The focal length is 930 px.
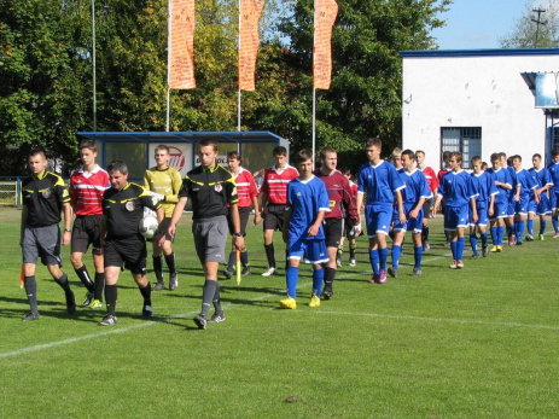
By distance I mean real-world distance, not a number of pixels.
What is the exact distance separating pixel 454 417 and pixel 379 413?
0.47 metres

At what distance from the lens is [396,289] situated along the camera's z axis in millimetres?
12724

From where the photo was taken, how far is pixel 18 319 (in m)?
10.00

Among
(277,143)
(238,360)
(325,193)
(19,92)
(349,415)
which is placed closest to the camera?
(349,415)

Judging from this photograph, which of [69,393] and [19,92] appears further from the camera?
[19,92]

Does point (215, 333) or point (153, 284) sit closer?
point (215, 333)

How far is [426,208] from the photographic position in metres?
18.2

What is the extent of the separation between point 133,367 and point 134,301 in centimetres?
411

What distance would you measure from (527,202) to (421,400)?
50.4ft

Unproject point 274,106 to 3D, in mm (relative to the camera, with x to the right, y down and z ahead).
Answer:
(-258, -5461, 49313)

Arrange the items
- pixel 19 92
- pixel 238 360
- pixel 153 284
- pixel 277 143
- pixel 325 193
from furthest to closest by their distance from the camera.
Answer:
pixel 19 92 > pixel 277 143 > pixel 153 284 > pixel 325 193 > pixel 238 360

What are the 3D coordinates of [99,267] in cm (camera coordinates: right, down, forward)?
(-206, 66, 1061)

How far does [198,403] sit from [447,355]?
2579 millimetres

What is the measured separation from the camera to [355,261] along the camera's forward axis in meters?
16.8

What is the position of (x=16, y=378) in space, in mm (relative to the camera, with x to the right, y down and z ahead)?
(-1997, 1283, 7007)

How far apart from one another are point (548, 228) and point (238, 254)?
1608 cm

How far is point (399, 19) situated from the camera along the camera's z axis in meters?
50.6

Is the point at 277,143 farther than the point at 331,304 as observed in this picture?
Yes

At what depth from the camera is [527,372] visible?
7.24 metres

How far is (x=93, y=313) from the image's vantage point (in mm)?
10537

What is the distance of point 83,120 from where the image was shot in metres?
49.3

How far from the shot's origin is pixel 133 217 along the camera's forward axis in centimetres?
968

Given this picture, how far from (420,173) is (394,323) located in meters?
5.21
